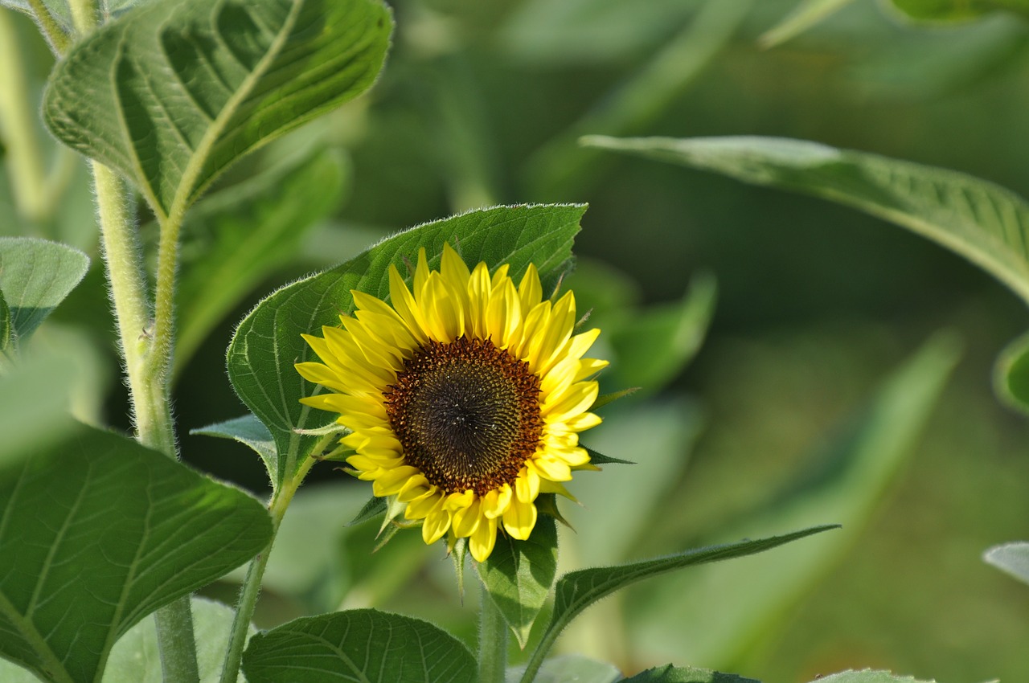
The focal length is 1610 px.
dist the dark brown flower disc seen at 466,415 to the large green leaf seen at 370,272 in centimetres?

6.6 centimetres

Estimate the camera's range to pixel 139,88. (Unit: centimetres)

49.3 centimetres

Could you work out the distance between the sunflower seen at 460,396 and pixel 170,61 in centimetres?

15.9 centimetres

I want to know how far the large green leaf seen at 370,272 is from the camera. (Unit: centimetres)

53.5 centimetres

